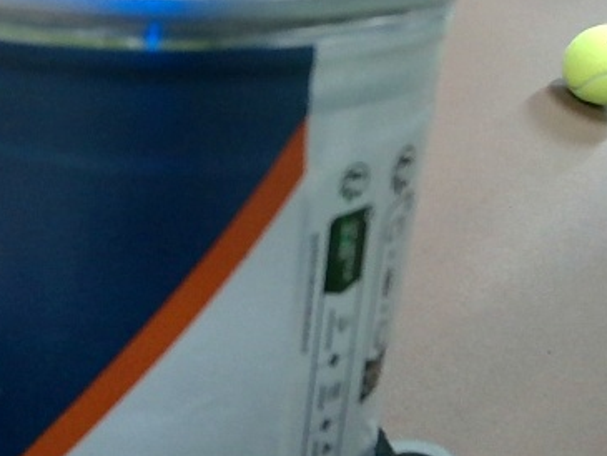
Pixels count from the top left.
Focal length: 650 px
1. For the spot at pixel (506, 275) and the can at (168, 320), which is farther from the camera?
The spot at pixel (506, 275).
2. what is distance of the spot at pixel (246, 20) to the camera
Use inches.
2.3 in.
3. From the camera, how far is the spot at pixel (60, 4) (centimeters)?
5.5 cm.
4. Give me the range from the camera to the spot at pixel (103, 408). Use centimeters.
7.5 cm.
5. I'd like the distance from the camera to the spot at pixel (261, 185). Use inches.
2.6 in.
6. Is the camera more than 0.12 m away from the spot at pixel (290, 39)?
No.
